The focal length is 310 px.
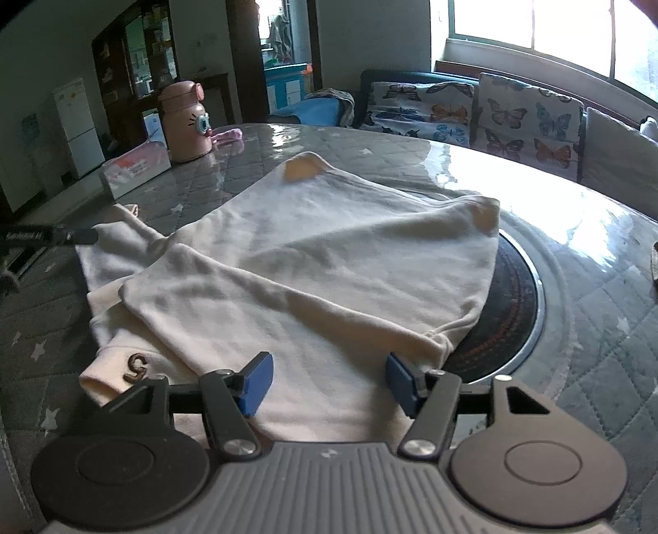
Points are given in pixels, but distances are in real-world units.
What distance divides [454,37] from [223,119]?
218.0 centimetres

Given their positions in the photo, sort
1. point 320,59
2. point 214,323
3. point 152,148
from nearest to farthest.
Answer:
point 214,323 → point 152,148 → point 320,59

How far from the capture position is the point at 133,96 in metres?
3.11

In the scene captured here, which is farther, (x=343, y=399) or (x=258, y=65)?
(x=258, y=65)

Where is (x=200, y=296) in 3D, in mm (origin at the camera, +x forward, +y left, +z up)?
(209, 95, -10)

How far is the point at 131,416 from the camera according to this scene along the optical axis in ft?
0.19

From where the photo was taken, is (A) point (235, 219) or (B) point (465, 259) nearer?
(B) point (465, 259)

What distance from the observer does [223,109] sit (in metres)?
2.39

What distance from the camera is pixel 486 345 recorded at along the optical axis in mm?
180

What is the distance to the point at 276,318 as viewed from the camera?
0.20 metres

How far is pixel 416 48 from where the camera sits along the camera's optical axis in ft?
4.63

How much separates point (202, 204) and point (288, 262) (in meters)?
0.18

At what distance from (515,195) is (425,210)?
0.15m

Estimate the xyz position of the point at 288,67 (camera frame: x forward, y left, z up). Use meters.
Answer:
(2.802, 0.478, 2.443)

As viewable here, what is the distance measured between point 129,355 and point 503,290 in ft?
0.90

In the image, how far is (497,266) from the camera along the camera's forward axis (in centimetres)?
23.5

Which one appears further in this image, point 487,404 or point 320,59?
point 320,59

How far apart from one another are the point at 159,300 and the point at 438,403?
20.3 cm

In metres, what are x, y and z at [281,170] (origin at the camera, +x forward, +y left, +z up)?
(0.353, 0.061, 0.138)

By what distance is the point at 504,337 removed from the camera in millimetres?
183

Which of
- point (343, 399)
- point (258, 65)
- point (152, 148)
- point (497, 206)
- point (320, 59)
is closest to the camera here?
point (343, 399)

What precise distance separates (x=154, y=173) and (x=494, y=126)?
1.57 m

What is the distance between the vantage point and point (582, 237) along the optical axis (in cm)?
25.8
